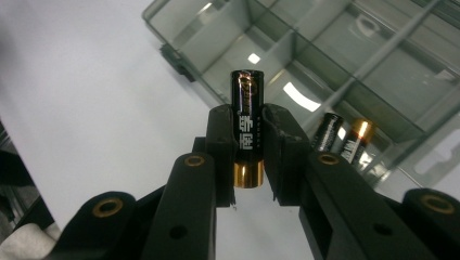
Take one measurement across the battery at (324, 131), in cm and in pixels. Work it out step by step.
Actual span ≈ 1.3 cm
Edges: (318, 128), (335, 137)
Span in the image = sqrt((335 - 318)^2 + (137 - 128)^2) = 19 px
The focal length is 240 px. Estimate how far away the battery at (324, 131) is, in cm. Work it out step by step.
Distance from the camera = focal length * actual span / span in the image = 240 * 1.3 / 19 = 16.4 cm
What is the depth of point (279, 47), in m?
0.15
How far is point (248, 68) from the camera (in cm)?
19.5
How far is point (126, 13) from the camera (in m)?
0.24
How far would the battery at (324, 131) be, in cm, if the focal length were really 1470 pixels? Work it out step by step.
Distance from the camera = focal length * actual span / span in the image = 1470 * 1.3 / 19 = 100.6 cm
